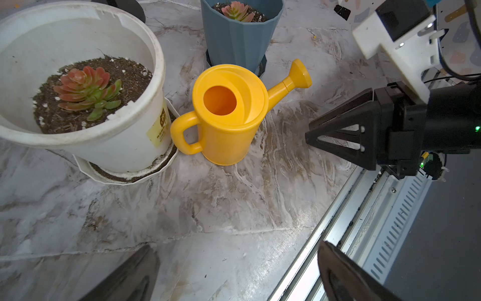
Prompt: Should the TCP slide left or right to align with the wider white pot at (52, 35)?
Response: Left.

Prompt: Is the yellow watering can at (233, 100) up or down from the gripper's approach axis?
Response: Up.

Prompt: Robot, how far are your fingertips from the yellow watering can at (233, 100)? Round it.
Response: 16 centimetres.

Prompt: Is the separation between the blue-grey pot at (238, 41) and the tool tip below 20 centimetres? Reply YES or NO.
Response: NO.

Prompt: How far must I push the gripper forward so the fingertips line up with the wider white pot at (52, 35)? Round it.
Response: 16 centimetres.

